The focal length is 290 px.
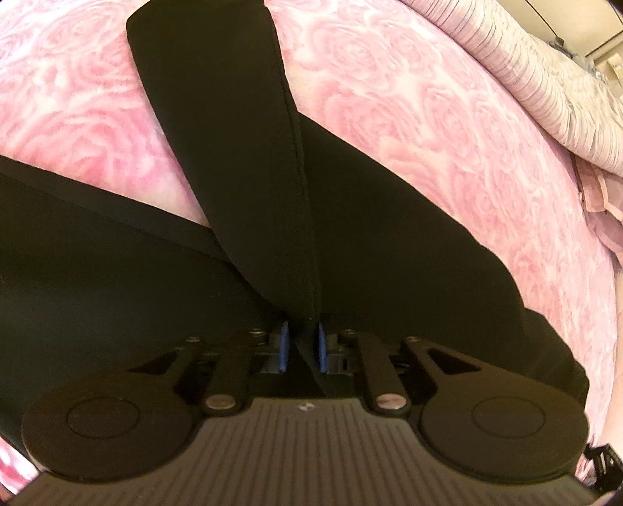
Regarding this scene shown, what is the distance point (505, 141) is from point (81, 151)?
53.6 centimetres

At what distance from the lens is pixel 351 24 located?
28.5 cm

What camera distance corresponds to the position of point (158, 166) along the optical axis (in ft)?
0.542

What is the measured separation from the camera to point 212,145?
16.8 cm

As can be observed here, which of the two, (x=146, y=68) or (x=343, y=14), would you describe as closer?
(x=146, y=68)

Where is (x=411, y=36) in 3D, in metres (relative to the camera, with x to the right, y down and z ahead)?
(0.162, -0.335, 0.334)

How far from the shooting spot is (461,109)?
326mm

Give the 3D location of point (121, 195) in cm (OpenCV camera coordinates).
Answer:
(-11.4, -3.5, 14.9)

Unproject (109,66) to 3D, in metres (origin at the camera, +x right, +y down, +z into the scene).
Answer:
(-0.168, -0.159, 0.165)

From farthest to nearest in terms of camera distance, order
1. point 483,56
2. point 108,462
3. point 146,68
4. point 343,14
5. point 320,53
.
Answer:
point 483,56 > point 343,14 > point 320,53 > point 146,68 > point 108,462

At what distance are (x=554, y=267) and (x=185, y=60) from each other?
56.1cm

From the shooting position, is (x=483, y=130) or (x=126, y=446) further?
(x=483, y=130)

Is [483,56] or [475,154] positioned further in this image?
[483,56]

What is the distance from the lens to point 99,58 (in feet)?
0.532

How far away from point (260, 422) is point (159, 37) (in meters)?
0.272

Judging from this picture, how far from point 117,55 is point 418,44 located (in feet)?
1.320

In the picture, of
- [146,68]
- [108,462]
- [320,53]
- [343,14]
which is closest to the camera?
[108,462]

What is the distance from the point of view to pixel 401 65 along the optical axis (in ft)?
0.975

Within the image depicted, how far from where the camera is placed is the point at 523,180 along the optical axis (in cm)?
35.6

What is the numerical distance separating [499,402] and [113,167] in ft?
0.729

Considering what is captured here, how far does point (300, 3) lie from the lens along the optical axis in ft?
0.868

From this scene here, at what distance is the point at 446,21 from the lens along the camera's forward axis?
0.360 metres

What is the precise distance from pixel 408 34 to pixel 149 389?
19.61 inches
